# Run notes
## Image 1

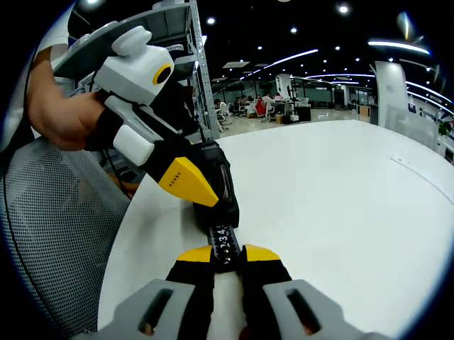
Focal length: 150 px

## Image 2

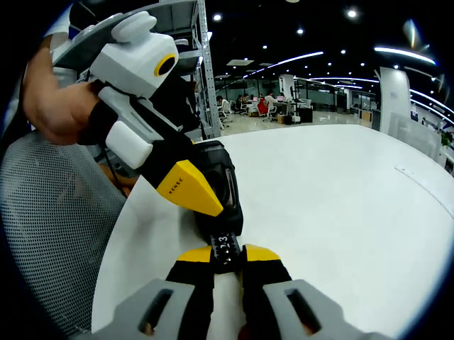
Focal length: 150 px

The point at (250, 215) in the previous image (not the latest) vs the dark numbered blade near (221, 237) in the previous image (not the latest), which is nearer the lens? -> dark numbered blade near (221, 237) in the previous image (not the latest)
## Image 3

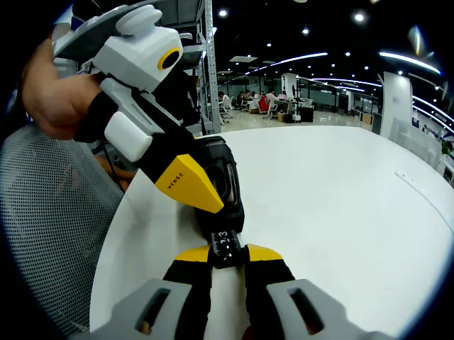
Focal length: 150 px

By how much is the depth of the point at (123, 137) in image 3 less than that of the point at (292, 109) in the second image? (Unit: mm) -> 3718
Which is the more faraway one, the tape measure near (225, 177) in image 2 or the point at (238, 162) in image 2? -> point at (238, 162) in image 2
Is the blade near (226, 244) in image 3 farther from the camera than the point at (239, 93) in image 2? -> Nope.
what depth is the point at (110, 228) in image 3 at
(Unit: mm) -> 146
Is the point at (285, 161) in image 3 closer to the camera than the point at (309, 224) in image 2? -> Nope.
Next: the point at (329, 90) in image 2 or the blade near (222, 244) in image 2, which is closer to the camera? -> blade near (222, 244) in image 2
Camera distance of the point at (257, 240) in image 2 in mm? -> 135
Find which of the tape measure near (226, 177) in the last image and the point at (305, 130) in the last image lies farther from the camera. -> point at (305, 130) in the last image
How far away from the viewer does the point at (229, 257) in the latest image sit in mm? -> 107
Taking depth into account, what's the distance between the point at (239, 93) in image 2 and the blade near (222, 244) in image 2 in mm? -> 6278
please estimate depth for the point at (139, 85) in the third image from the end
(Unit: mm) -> 99
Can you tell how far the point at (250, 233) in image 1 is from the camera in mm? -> 144
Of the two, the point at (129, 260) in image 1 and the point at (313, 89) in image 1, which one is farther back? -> point at (313, 89) in image 1
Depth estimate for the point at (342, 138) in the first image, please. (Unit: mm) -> 362
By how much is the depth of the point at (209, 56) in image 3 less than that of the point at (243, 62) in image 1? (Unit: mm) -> 3730
